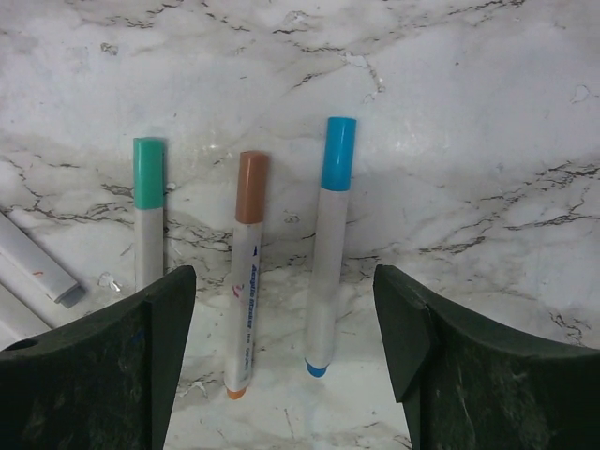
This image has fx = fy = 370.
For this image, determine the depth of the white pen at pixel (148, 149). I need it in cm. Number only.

15.7

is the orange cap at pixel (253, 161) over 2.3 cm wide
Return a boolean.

false

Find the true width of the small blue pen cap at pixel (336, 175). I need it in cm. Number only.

1.2

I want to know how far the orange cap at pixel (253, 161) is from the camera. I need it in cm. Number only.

15.6

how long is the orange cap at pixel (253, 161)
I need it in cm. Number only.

3.1

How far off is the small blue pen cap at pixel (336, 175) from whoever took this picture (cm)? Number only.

15.7

